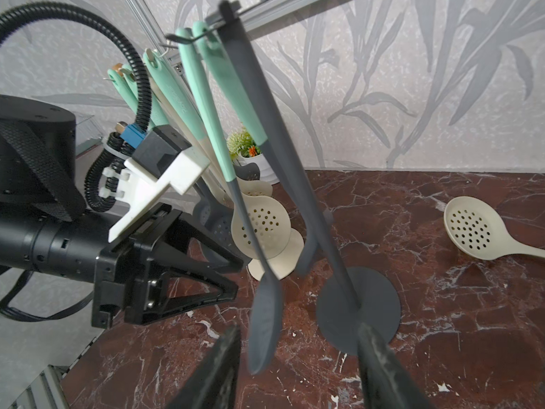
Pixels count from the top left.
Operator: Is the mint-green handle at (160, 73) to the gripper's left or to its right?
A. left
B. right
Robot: A
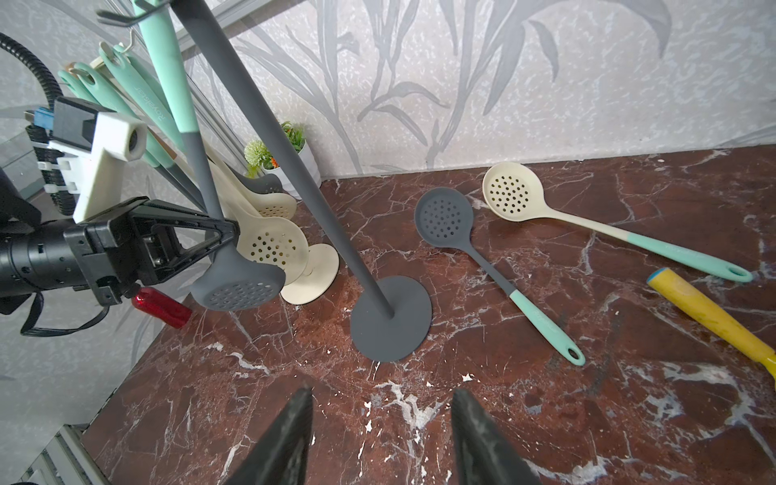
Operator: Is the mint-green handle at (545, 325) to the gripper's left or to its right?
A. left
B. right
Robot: B
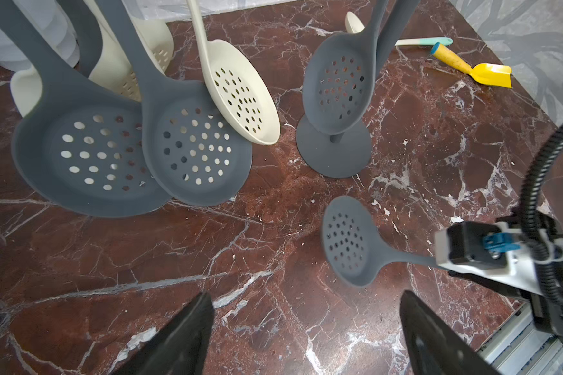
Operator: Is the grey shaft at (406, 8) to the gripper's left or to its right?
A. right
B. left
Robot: A
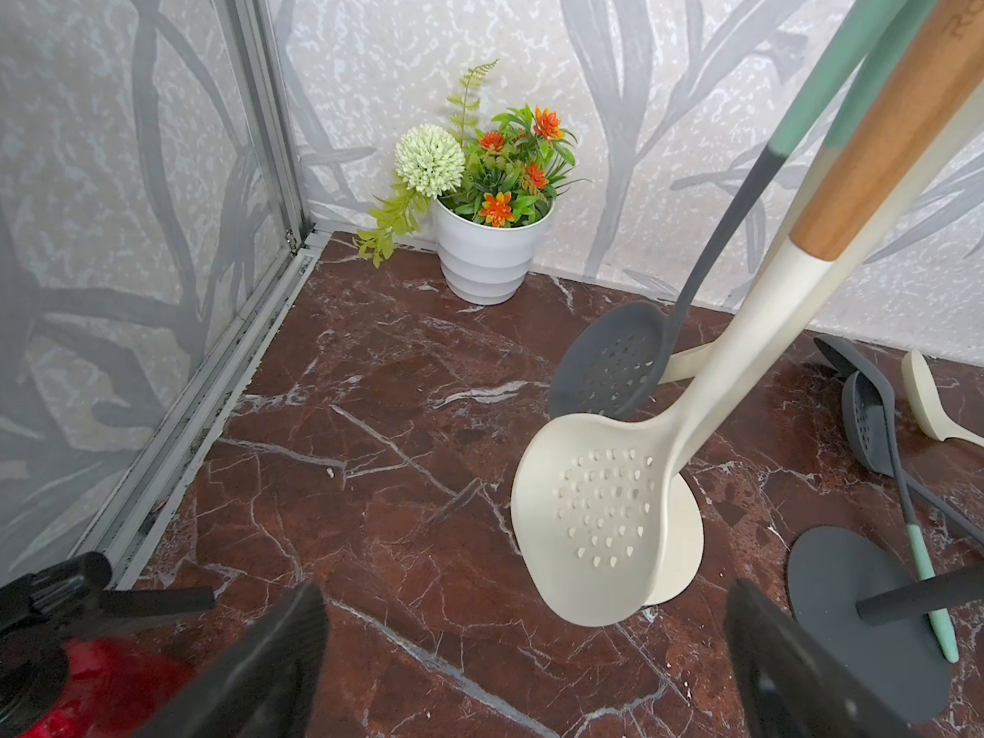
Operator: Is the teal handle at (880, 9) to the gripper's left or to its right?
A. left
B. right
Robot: B
